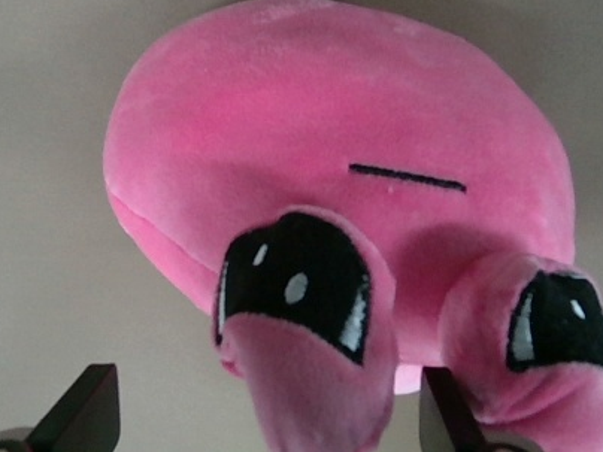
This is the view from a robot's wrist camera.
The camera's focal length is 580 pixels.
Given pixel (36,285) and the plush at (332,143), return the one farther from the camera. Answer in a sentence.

As for pixel (36,285) and the plush at (332,143), the farther away is pixel (36,285).

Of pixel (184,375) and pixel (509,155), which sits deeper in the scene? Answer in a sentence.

Seen from the camera, of pixel (184,375) and pixel (509,155) the further one is pixel (184,375).

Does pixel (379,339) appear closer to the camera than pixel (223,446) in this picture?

Yes

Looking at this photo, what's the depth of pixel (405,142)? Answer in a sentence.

The photo places pixel (405,142) at a depth of 16.7 centimetres.

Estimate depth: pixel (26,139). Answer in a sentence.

The z-distance from the camera to pixel (26,139) is 30.3 centimetres.

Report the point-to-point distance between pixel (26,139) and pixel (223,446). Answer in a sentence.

The real-world distance between pixel (26,139) and pixel (223,446) is approximately 29.5 centimetres.

